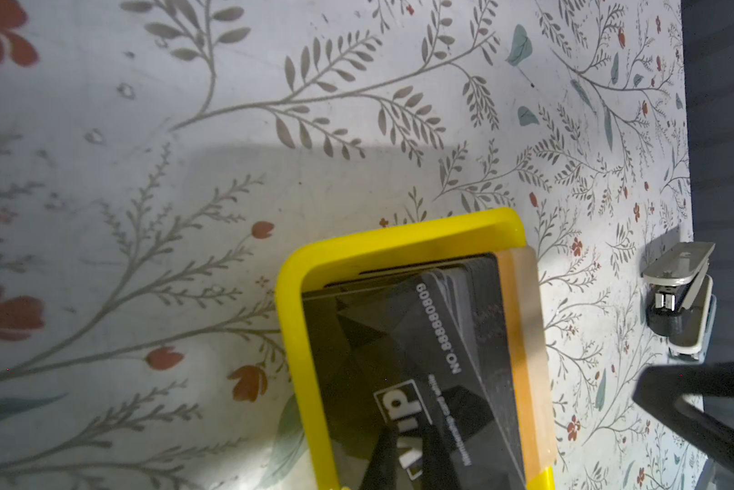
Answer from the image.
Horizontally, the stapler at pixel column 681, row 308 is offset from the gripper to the right.
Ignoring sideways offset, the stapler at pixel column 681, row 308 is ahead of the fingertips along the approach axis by 191 millimeters.
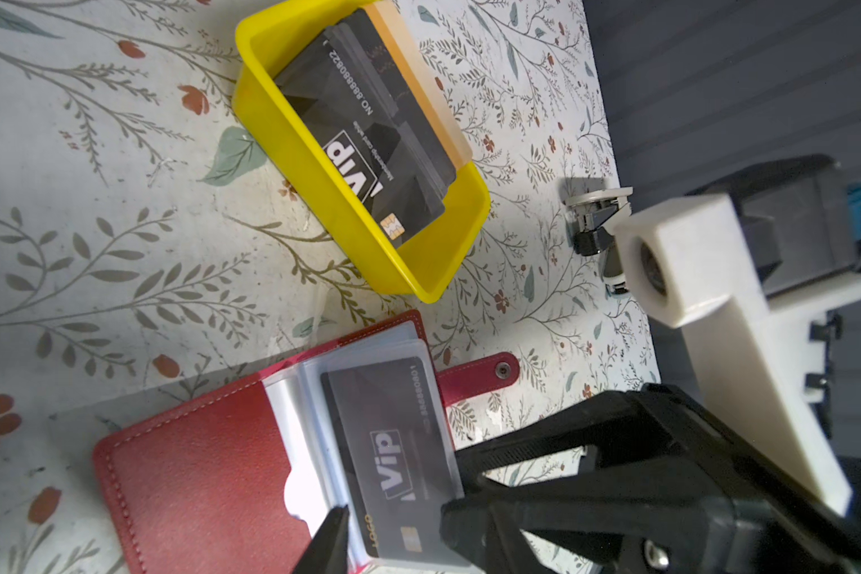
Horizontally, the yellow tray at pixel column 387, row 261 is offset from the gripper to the left.
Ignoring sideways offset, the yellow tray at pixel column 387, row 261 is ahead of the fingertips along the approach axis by 103 millimeters.
